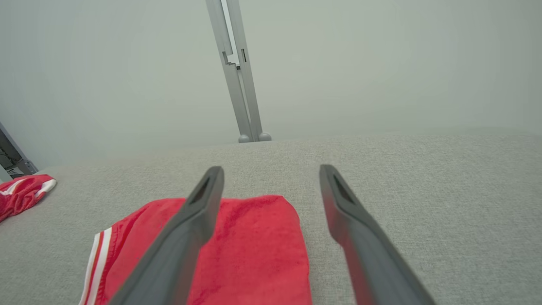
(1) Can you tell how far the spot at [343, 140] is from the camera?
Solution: 42.5 cm.
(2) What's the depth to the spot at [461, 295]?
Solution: 19.1 cm.
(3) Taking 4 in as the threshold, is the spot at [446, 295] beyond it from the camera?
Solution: Yes.
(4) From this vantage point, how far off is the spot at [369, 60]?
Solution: 62.9 cm.
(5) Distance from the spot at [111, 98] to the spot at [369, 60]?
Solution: 80.2 cm.
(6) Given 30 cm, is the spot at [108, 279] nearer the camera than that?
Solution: Yes.
